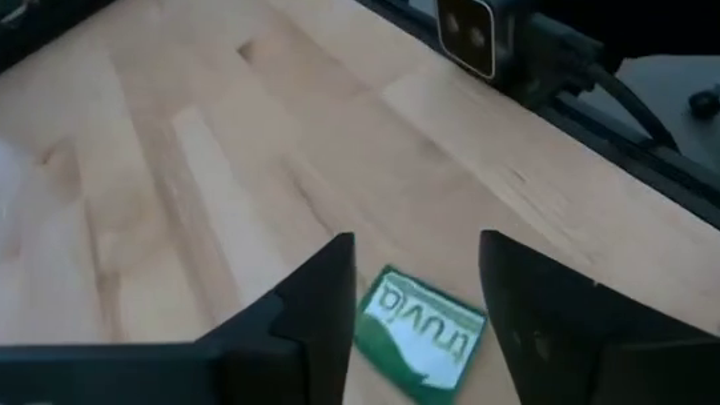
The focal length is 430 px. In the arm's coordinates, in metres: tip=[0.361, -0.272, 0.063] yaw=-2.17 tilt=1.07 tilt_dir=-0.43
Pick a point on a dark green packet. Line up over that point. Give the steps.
Dark green packet: pixel (414, 333)
Where the gripper would land: (455, 334)
Gap right in the image ≈ -0.016 m
Gap up in the image ≈ 0.002 m
Image right, in the arm's axes = (cos(yaw), sin(yaw)) = (cos(-2.17), sin(-2.17)) = (-0.564, -0.826)
Image up, in the arm's axes = (-sin(yaw), cos(yaw)) = (0.826, -0.564)
Move = gap right × image right + gap up × image up = -0.016 × (-0.564, -0.826) + 0.002 × (0.826, -0.564) = (0.011, 0.012) m
Target = tip + move = (0.361, -0.272) + (0.011, 0.012) = (0.372, -0.260) m
Length of the move = √(0.011² + 0.012²) = 0.016 m
Lined up before moving (within 0.02 m)? 0.016 < 0.02, so yes
